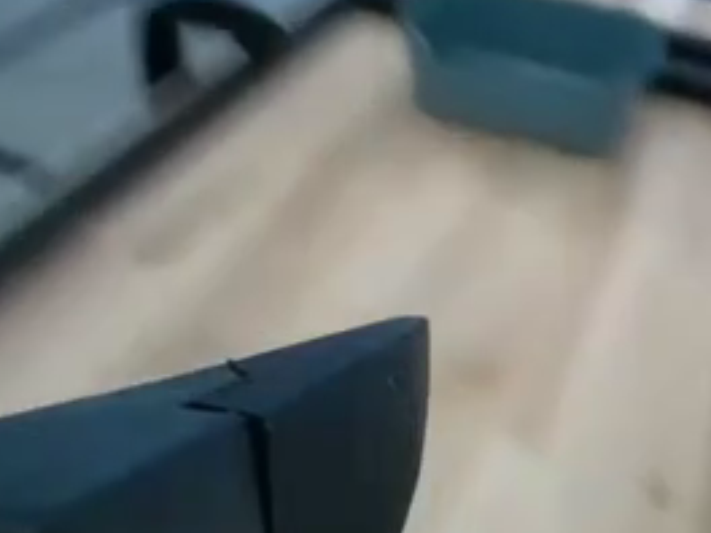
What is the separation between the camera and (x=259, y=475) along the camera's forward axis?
67 millimetres

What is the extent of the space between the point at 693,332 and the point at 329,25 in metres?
0.353

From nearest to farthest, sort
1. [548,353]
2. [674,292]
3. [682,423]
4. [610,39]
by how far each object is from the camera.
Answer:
[682,423] → [548,353] → [674,292] → [610,39]

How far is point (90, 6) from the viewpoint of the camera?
249.0 cm

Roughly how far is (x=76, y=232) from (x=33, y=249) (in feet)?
0.078

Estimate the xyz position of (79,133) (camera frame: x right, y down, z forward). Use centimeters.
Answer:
(-58.6, -29.5, 202.8)

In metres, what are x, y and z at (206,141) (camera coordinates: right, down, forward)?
(-0.083, -0.073, 0.524)

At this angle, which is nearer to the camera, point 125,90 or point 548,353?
point 548,353

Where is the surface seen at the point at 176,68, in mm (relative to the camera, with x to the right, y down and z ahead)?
(-116, -132, 604)

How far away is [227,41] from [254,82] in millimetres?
39

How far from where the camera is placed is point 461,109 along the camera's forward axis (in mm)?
534

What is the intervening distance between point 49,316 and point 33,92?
187.7 cm

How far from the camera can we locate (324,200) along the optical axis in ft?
1.590

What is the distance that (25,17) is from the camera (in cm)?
242.3

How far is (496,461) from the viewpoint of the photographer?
35.8 cm

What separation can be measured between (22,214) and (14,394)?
10.2 centimetres

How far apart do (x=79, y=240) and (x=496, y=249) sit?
20.6cm

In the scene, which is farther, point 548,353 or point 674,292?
point 674,292

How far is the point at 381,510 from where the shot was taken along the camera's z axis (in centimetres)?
9.0

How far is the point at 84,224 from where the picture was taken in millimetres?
468

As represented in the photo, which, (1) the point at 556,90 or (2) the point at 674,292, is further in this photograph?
(1) the point at 556,90

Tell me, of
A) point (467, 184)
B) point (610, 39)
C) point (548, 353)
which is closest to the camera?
point (548, 353)

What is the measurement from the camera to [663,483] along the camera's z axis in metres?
0.348
